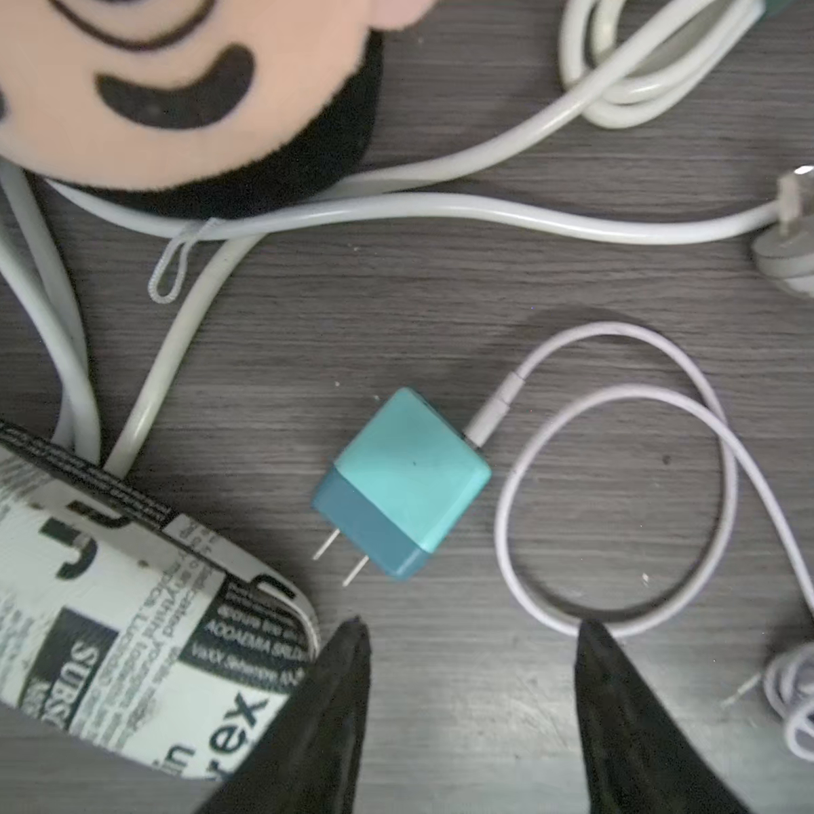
Input: Before the grasp: does the small teal cube plug adapter fit within a 10 centimetres grip aperture?
Output: yep
Input: Compute the depth of the small teal cube plug adapter in camera coordinates. Spell it out.
Output: fourteen centimetres
